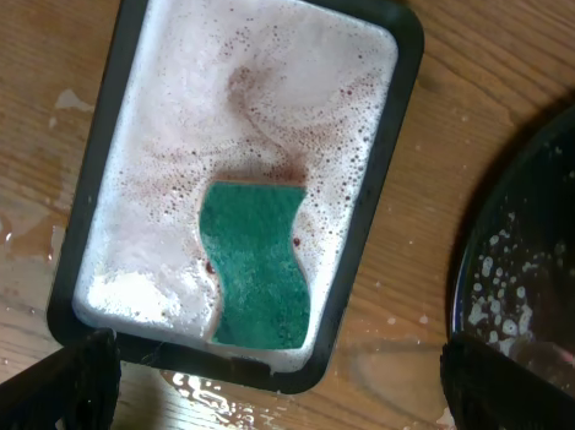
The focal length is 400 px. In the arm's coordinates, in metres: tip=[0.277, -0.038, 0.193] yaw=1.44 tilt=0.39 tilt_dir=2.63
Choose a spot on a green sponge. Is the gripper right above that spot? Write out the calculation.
Green sponge: at (249, 210)
Spot straight below the gripper: (240, 234)
Gap right in the picture ~ 0.007 m
Gap up in the picture ~ 0.016 m
Picture right, in the arm's axes = (cos(yaw), sin(yaw)) = (cos(1.44), sin(1.44)) = (0.130, 0.991)
Picture up, in the arm's axes = (-sin(yaw), cos(yaw)) = (-0.991, 0.130)
Move = gap right * picture right + gap up * picture up = 0.007 * (0.130, 0.991) + 0.016 * (-0.991, 0.130) = (-0.015, 0.009) m
New position = tip + move = (0.277, -0.038) + (-0.015, 0.009) = (0.262, -0.029) m
Distance to move = sqrt((-0.015)**2 + 0.009**2) = 0.017 m
Lined up (within 0.02 m)? 0.017 < 0.02, so yes
